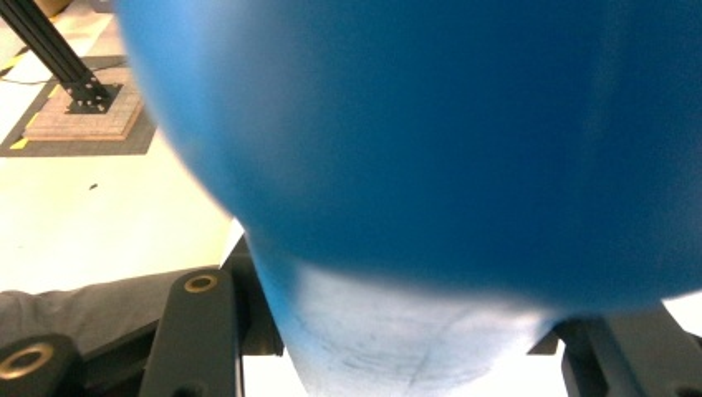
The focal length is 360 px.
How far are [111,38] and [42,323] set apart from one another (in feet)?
6.538

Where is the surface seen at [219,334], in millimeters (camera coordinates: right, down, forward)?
(-22, 24, 61)

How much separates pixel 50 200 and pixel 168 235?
477 millimetres

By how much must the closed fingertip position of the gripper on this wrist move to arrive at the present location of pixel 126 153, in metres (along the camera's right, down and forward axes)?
(-0.844, -0.175, 1.223)

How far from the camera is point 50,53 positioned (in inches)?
54.55

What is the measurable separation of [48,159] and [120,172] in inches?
11.85

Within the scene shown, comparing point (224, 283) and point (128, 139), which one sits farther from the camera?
point (128, 139)

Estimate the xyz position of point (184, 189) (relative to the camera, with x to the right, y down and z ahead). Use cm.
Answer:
(-56.4, -2.9, 122.1)

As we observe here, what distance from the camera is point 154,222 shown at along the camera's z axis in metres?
1.145

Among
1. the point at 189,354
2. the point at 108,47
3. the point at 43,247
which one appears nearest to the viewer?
the point at 189,354

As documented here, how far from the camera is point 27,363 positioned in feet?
0.189

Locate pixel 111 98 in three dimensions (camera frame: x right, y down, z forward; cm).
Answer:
(-100.9, -42.2, 151.0)

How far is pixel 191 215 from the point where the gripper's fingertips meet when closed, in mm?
1163

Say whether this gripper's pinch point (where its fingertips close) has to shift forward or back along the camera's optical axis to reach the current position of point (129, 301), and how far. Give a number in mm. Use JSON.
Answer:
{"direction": "forward", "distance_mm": 308}

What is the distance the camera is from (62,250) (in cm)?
109.5

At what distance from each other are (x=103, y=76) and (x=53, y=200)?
2.333ft

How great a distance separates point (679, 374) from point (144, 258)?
121.8 centimetres

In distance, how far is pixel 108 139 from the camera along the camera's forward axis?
137.7 cm

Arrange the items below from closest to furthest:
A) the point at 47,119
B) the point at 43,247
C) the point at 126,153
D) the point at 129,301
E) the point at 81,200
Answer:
the point at 129,301 → the point at 43,247 → the point at 81,200 → the point at 126,153 → the point at 47,119

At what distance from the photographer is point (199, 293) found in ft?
0.236

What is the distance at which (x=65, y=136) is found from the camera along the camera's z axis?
1.386 meters

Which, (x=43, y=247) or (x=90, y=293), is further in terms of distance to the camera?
(x=43, y=247)

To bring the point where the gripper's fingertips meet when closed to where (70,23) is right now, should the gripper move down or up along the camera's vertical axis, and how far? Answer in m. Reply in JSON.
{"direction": "up", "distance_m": 0.974}

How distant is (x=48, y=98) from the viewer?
4.999ft

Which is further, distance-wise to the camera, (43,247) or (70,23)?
(70,23)

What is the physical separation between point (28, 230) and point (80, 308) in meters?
1.033

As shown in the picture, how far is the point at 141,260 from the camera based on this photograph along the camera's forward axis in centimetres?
106.3
